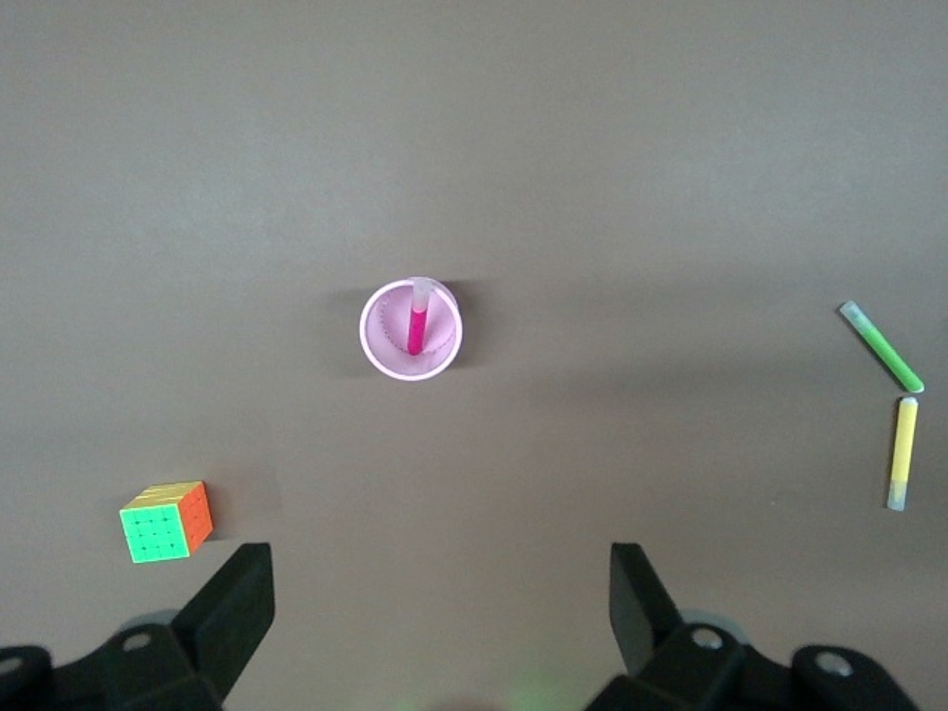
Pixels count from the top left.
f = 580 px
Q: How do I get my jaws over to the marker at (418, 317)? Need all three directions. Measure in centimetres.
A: About 4.6 centimetres to the left, 7.0 centimetres up and 37.9 centimetres forward.
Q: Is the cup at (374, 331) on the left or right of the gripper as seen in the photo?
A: Left, as far as I can tell.
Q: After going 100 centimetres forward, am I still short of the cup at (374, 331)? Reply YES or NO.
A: NO
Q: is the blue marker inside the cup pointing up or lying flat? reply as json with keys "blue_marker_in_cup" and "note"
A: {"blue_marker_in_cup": false, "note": "the marker-like stick in the cup is pink, not blue, and it's leaning against the inside of the cup"}
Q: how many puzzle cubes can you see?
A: There is one puzzle cube in view.
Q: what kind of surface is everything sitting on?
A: The things are on a plain, flat grey-brown surface.
